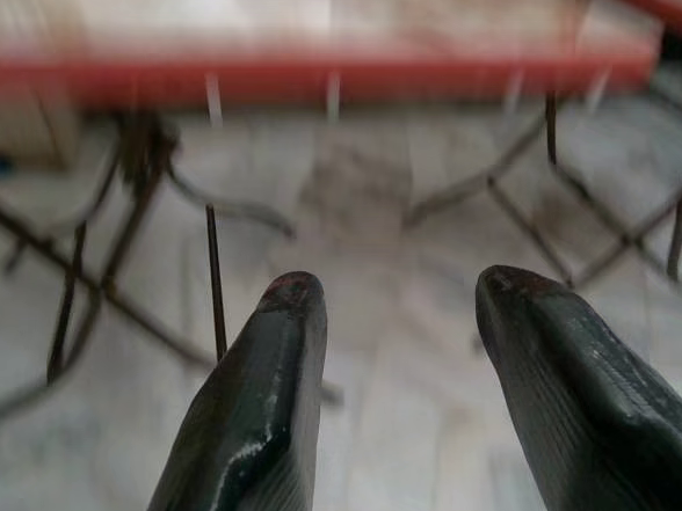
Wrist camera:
(1) Pixel <367, 343> or pixel <254, 342>: which one is nearer the camera? Answer in a sentence.
Solution: Pretty sure it's pixel <254, 342>.
(2) Is pixel <353, 429> or is pixel <389, 38> the farther one from the camera? Tell me briefly.
Solution: pixel <353, 429>
(3) Tell me by how much pixel <486, 504> is farther from the camera than pixel <297, 279>. Roughly is fine. Tell me briefly.
Solution: 0.71 metres more distance.
